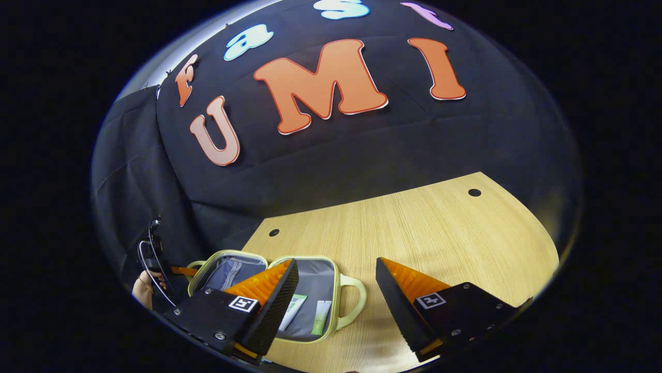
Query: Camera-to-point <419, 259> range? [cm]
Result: Around 33.0cm.
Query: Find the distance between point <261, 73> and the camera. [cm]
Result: 37.2cm, roughly.
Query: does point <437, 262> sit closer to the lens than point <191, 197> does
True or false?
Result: True
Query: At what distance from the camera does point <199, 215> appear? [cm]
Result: I'd estimate 76.8cm.
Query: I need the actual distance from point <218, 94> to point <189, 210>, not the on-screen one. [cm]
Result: About 76.0cm, straight-line.
